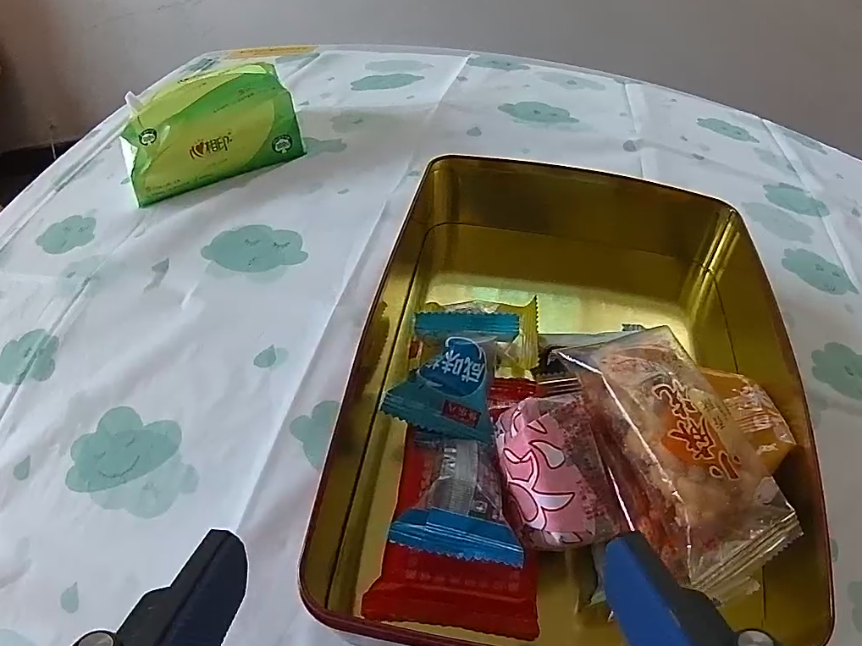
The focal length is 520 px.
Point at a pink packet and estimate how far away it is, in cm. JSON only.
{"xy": [539, 474], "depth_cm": 16.0}
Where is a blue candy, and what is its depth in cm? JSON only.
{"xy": [455, 372], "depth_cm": 19.2}
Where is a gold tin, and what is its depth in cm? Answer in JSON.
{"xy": [586, 203], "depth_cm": 26.7}
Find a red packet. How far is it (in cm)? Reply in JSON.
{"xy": [455, 576], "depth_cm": 17.4}
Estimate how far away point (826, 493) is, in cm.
19.7
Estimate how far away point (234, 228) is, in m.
0.309
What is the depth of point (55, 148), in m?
1.519
